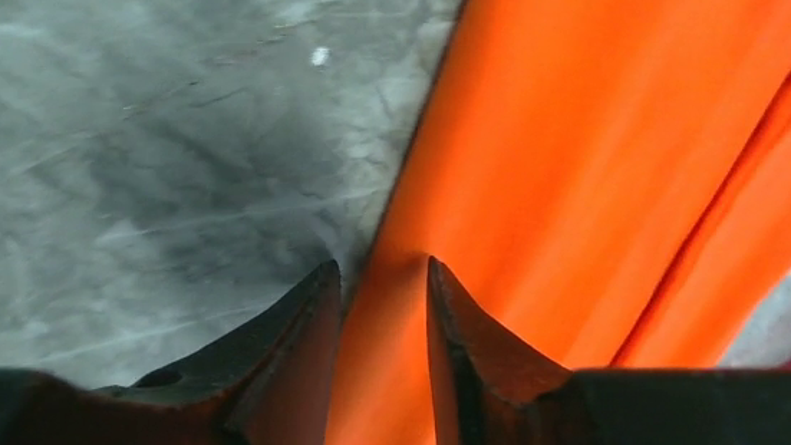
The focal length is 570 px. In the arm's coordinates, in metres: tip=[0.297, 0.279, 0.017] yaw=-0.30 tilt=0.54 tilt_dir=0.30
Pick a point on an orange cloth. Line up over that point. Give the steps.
Orange cloth: at (629, 157)
Going straight down, the gripper lands at: (371, 262)
Error right in the image ≈ 0.085 m
Error up in the image ≈ 0.014 m
Image right, in the arm's axes = (cos(yaw), sin(yaw)) = (cos(-0.30), sin(-0.30)) = (0.955, -0.296)
Image up, in the arm's axes = (-sin(yaw), cos(yaw)) = (0.296, 0.955)
Move = error right · image right + error up · image up = 0.085 · (0.955, -0.296) + 0.014 · (0.296, 0.955) = (0.085, -0.012) m
New position = tip + move = (0.297, 0.279) + (0.085, -0.012) = (0.382, 0.267) m
Distance to move = √(0.085² + (-0.012)²) = 0.086 m
Lined up already (within 0.02 m)? 0.086 ≥ 0.02, so no
